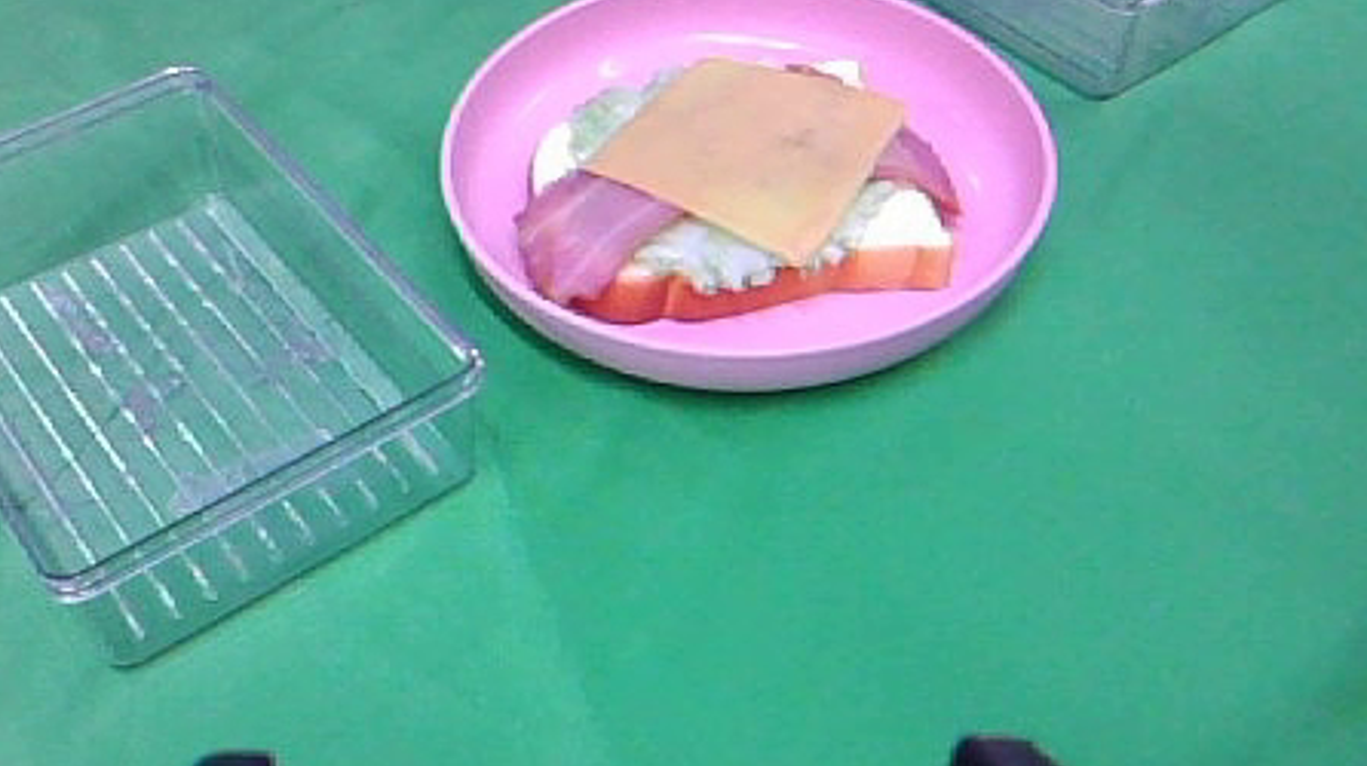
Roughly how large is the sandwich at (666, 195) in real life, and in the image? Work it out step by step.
Actual size ≈ 14.6 cm
Edges: (518, 215), (937, 159)
Size in pixels = √((937 - 518)² + (215 - 159)²) = 423 px
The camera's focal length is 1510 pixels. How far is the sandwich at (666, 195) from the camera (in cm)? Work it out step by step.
Depth = focal length × actual size / size in pixels = 1510 × 14.6 / 423 = 52.1 cm
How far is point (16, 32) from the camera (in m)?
0.638
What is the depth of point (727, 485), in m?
0.466
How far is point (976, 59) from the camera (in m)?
0.554
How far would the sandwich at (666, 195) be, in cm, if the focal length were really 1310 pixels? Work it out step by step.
Depth = focal length × actual size / size in pixels = 1310 × 14.6 / 423 = 45.2 cm
